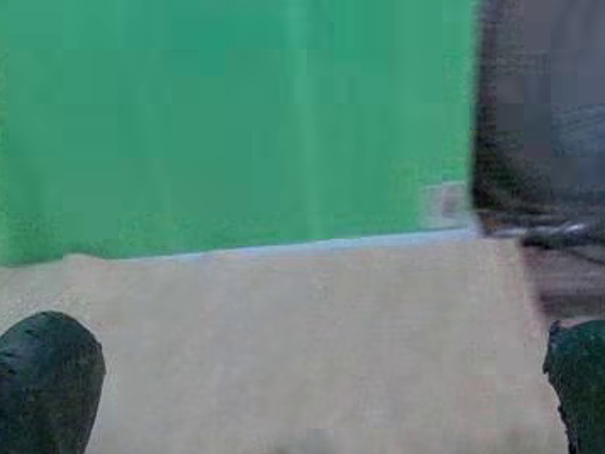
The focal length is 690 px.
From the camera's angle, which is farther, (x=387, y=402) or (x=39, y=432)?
(x=387, y=402)

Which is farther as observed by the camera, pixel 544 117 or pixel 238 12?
pixel 544 117

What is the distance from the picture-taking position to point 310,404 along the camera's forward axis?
28.5cm

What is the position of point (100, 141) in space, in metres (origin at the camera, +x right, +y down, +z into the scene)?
(-0.107, -0.045, 0.363)

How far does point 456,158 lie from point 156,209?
16.4 centimetres

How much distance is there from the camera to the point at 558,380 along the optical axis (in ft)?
0.318

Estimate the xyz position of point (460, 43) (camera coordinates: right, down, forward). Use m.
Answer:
(0.073, -0.085, 0.331)

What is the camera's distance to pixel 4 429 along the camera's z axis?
0.223 feet

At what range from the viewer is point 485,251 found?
365 millimetres

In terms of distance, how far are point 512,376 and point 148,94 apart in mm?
220

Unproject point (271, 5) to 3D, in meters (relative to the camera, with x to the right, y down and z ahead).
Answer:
(-0.014, -0.101, 0.326)

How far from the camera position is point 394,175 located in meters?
0.369

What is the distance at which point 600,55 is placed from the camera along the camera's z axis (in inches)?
22.51

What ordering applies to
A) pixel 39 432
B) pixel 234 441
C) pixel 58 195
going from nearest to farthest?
1. pixel 39 432
2. pixel 234 441
3. pixel 58 195

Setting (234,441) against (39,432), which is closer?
(39,432)

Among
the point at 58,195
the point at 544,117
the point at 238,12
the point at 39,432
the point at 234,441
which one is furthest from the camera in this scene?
the point at 544,117

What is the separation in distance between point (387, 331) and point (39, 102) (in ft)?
0.690

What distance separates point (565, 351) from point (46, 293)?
338mm

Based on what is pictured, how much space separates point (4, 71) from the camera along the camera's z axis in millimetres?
347

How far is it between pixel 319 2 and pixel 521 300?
0.553 ft

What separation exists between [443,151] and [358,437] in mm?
162

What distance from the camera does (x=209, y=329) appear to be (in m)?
0.337

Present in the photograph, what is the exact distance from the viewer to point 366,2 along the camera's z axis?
32.3 cm
